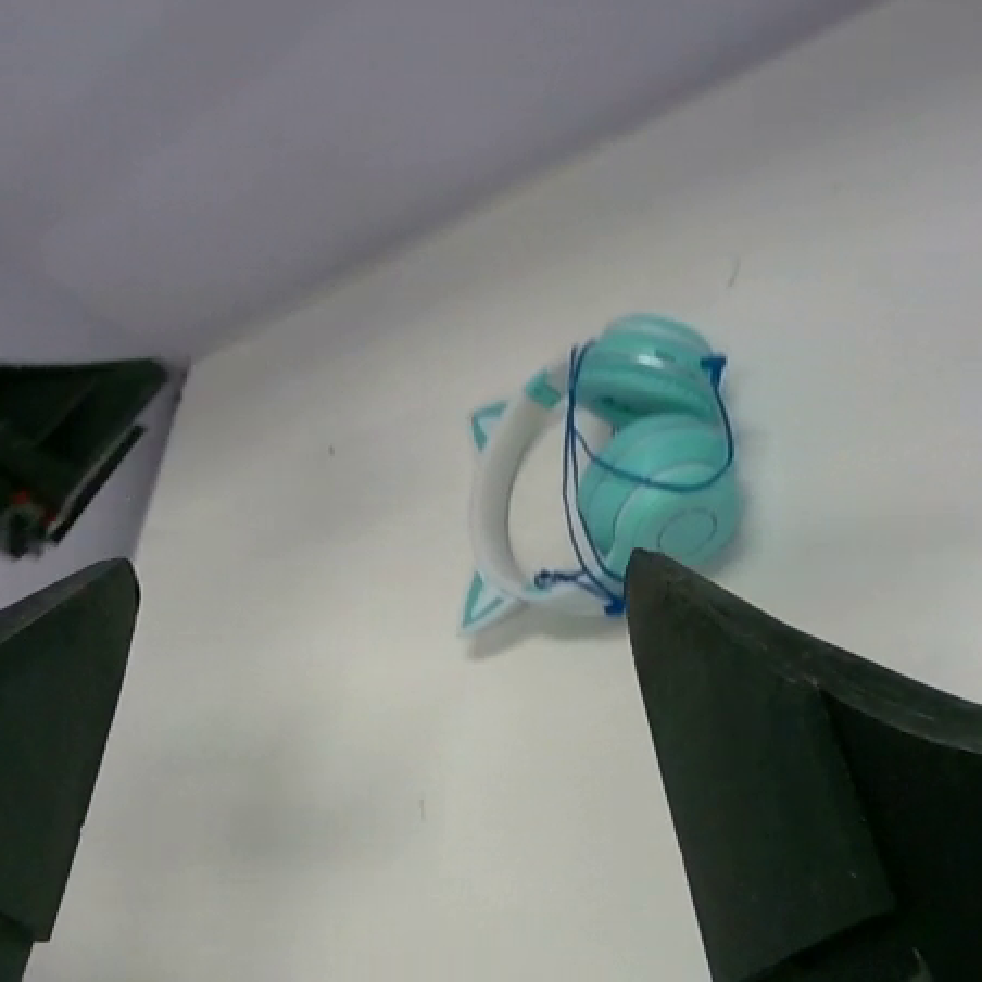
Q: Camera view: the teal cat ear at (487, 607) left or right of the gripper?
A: right
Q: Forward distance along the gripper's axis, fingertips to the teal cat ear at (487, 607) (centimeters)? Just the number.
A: 19.6
